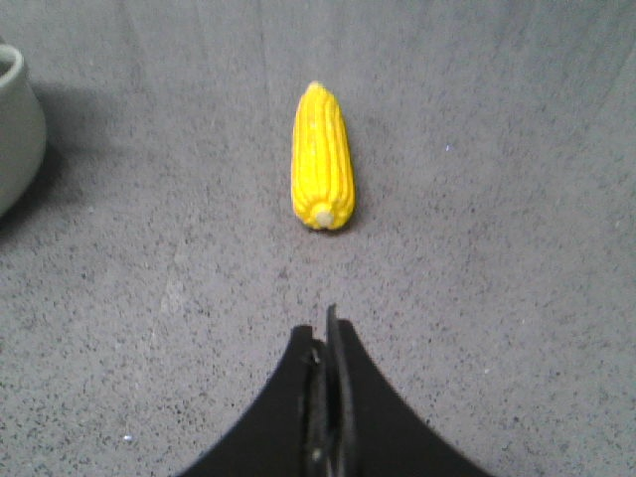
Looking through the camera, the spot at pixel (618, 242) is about 15.3 in away.
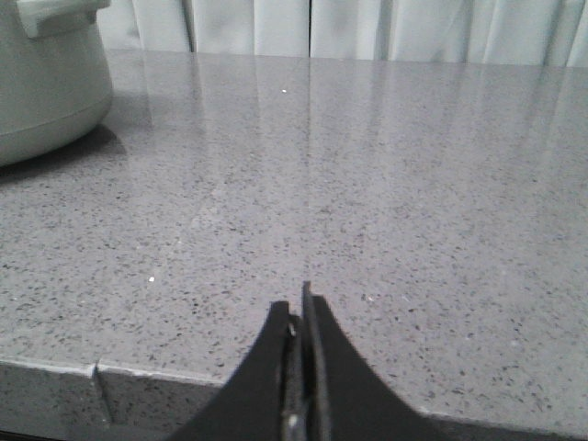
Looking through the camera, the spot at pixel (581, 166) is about 14.5 in away.
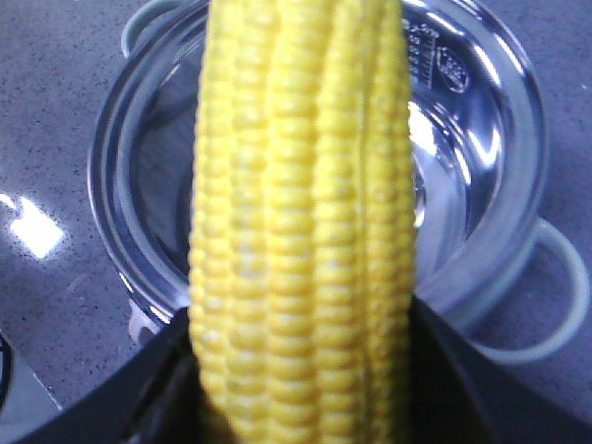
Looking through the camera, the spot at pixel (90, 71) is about 19.1 in away.
